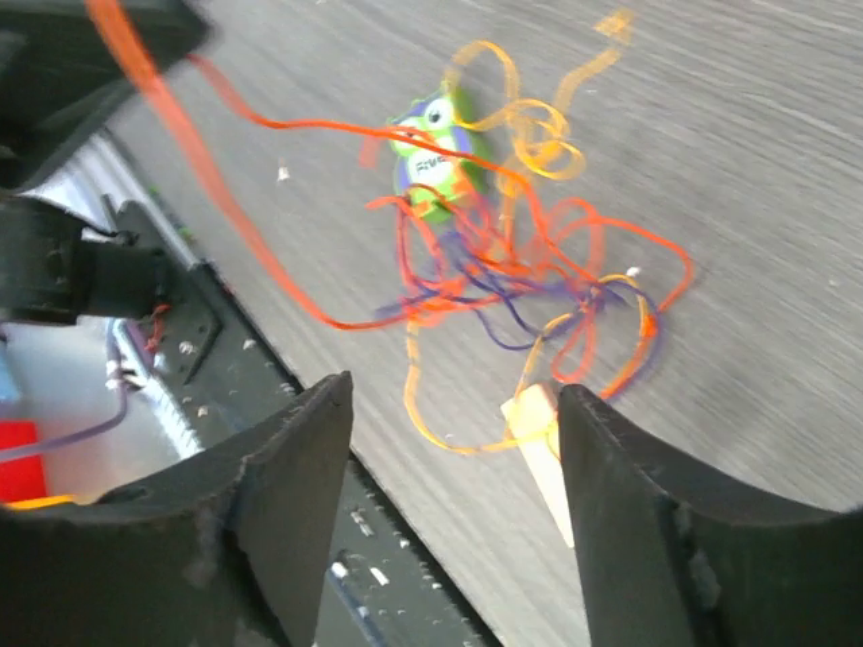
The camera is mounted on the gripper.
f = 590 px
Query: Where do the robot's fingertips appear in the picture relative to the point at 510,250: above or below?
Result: below
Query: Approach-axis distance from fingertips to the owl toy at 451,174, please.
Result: around 18.4 cm
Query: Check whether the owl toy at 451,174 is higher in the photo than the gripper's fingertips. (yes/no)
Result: yes
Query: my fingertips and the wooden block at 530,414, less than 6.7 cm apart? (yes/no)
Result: no
